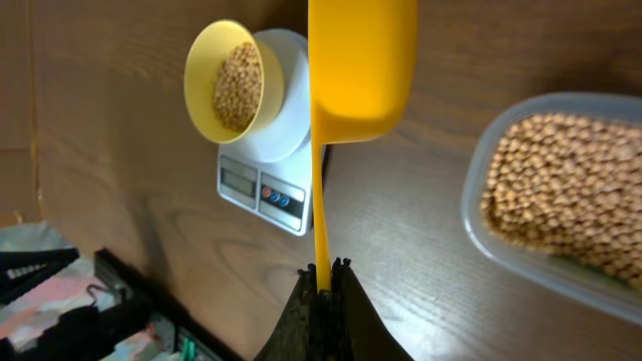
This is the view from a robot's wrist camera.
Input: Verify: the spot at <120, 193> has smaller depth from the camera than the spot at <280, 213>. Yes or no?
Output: No.
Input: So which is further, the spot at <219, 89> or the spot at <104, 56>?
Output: The spot at <104, 56>.
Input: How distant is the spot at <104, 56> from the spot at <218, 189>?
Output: Around 384 millimetres.
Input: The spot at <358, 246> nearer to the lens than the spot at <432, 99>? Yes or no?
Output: No.
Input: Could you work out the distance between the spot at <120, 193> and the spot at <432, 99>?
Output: Around 605 millimetres.
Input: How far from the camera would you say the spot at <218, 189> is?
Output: Around 451 millimetres.
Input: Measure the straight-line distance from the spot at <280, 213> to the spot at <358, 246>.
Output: Around 102 millimetres.
